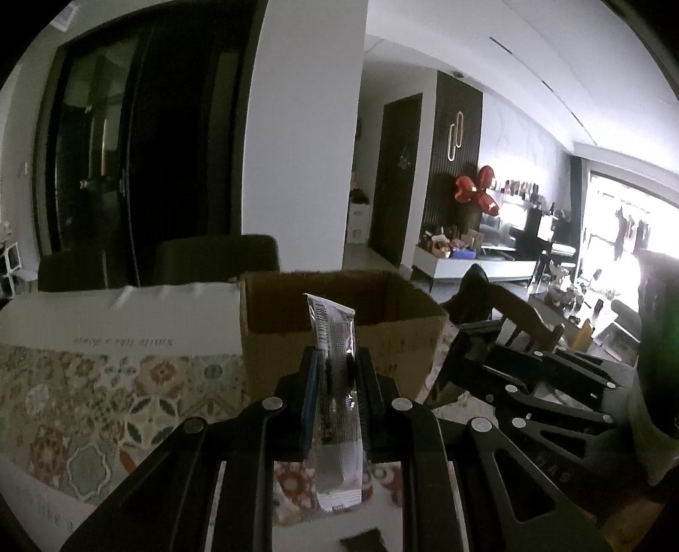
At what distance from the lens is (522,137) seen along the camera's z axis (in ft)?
7.708

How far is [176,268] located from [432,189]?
7.992ft

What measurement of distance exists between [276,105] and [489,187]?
2.469 meters

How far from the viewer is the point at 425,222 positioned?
2.512 metres

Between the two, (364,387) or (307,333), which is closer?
(364,387)

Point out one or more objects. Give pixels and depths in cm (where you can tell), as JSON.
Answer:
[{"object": "patterned tablecloth", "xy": [106, 390]}, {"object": "grey-and-white snack bar wrapper", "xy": [338, 395], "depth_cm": 11.5}, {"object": "open cardboard box", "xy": [396, 343], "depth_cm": 27.2}]

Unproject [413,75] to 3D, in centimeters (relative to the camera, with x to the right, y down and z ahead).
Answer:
(89.2, -244.8, 216.1)

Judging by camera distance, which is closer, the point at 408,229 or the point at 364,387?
the point at 364,387

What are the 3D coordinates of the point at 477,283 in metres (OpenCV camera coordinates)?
(0.410, -0.016, 0.681)

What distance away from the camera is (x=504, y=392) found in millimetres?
111

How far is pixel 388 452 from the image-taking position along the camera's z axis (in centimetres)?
6.6

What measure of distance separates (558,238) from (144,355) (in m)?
4.468

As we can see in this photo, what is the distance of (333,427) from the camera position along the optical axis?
0.360ft

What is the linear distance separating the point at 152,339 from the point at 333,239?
4.020 feet

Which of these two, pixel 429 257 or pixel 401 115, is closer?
pixel 429 257

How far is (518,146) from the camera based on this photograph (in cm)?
239.5

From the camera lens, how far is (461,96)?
1.959m

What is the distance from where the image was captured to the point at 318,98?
43.78 inches
